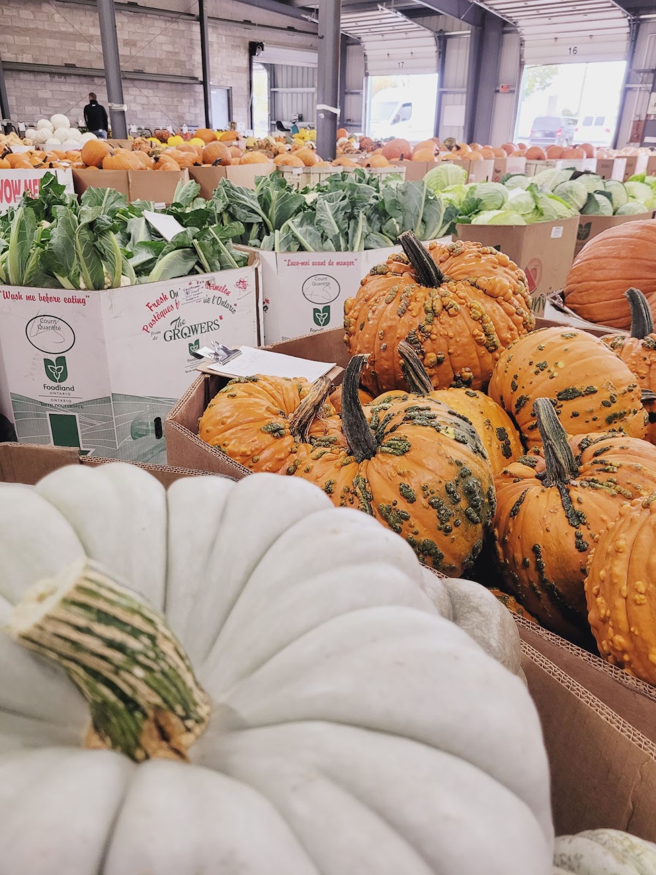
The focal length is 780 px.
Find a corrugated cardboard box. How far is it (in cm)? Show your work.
Position in the image: (532, 251)
Opposite edges: (458, 225), (568, 267)
Span in pixels = sqrt((568 - 458)^2 + (267 - 225)^2) = 118 px
Physical span ≈ 74.4 cm
Distance from the camera = focal length * physical span / span in pixels = 780 * 74.4 / 118 = 491.8 cm
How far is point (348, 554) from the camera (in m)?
1.84
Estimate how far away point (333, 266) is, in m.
4.44
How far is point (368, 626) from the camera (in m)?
1.75
